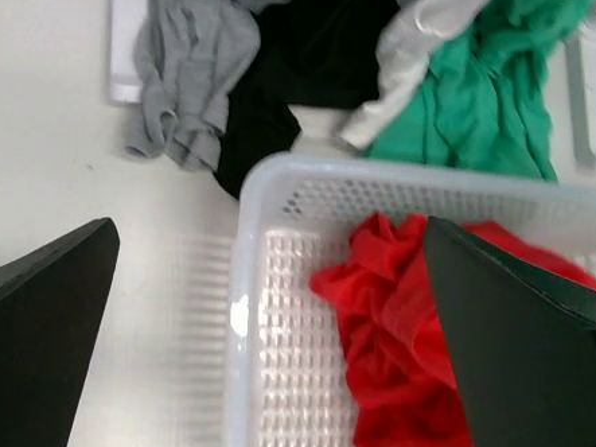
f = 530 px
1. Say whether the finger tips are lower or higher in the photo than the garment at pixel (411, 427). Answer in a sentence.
The finger tips are higher in the photo.
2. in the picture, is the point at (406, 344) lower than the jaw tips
Yes.
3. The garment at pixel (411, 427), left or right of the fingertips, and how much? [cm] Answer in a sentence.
In the left-right direction, the garment at pixel (411, 427) is displaced from the claw by 10.5 cm right.
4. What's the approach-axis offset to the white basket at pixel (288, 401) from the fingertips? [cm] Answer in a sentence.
In the gripper's forward direction, the gap from the tips to the white basket at pixel (288, 401) measures 4.2 cm.
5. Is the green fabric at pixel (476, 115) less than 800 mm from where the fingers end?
Yes
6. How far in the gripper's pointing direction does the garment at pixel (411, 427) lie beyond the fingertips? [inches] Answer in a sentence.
The axial distance from the jaws to the garment at pixel (411, 427) is 0.7 in.
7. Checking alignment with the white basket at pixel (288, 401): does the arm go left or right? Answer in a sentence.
Measured against the claw, the white basket at pixel (288, 401) lies right.
